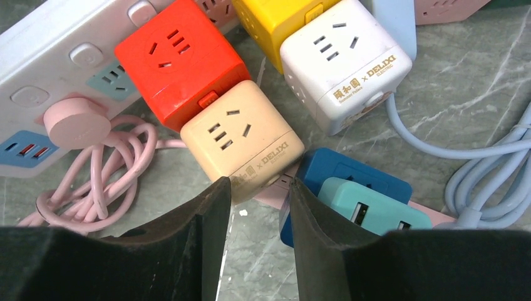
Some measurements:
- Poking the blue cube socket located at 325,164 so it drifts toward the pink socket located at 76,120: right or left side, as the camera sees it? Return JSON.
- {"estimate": "right"}
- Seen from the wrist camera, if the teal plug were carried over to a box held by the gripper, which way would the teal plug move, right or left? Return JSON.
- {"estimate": "left"}
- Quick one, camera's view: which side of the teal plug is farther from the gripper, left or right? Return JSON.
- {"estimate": "right"}
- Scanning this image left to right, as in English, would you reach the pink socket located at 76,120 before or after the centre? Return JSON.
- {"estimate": "before"}
